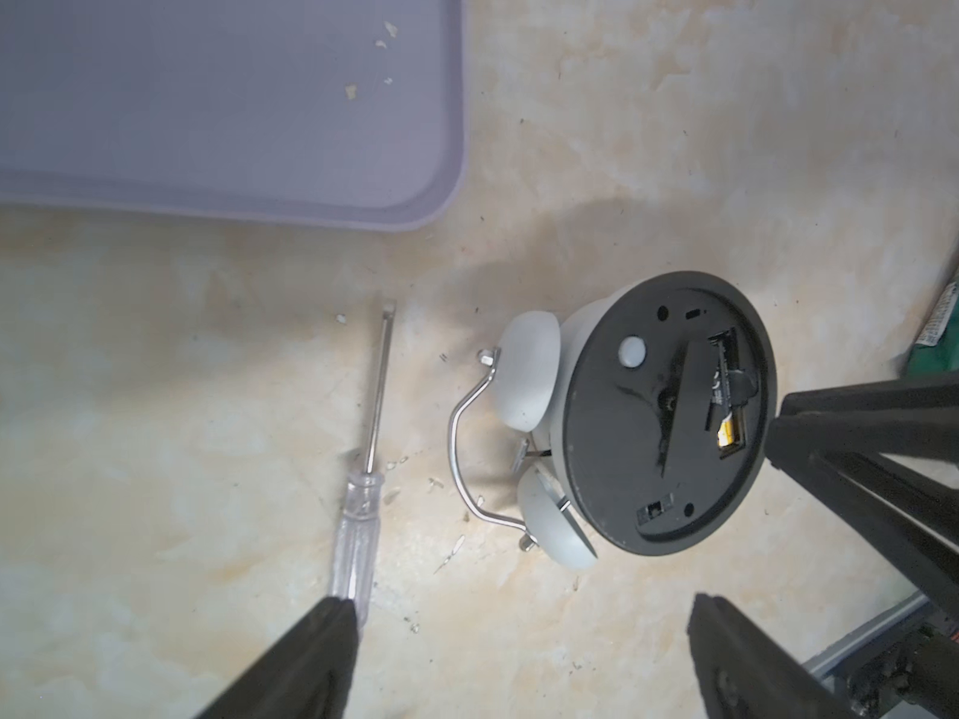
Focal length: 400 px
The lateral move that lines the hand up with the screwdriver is 0.065 m to the left.
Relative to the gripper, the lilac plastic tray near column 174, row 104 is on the left.
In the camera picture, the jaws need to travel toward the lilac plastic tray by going up.
